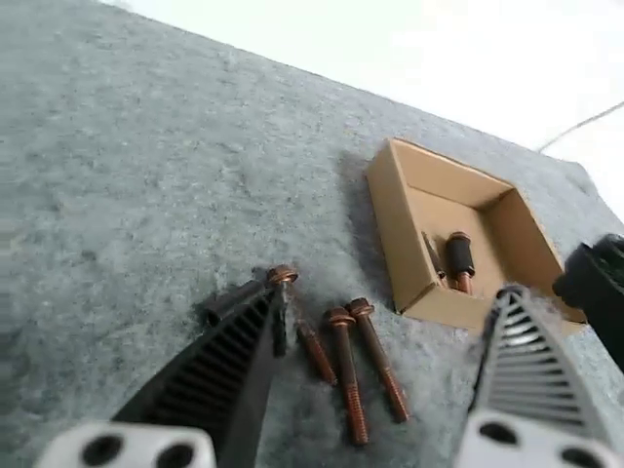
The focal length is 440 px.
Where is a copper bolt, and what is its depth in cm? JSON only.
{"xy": [361, 309], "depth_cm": 26.6}
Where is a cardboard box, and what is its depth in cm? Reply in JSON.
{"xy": [423, 192], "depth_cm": 41.3}
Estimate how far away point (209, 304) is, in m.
0.22
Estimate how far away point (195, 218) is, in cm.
27.0
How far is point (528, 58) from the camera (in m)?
0.53
